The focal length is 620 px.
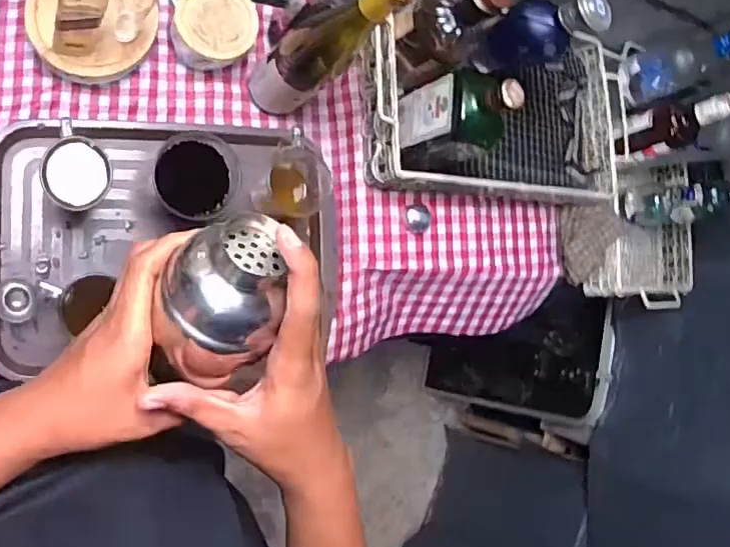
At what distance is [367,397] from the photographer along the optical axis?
1.612m

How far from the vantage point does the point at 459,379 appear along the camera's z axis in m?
1.514

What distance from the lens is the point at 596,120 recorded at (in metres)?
0.920

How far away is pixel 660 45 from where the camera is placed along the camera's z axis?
2.976 ft

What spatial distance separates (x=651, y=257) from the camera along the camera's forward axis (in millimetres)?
1071

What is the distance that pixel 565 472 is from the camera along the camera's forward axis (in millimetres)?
1324

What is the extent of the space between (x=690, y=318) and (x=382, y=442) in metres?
0.905

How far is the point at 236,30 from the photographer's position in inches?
26.51

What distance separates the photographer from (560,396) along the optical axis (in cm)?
123.5

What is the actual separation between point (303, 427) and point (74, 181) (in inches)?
14.03

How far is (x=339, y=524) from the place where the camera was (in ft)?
1.221

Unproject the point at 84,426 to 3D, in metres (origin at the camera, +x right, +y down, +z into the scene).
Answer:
(-0.150, 0.088, 0.308)

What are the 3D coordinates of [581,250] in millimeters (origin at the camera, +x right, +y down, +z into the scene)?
(333, -29, 898)

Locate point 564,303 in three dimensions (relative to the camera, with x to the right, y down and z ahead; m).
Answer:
(0.393, 0.060, 1.156)

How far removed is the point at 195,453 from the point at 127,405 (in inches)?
4.71
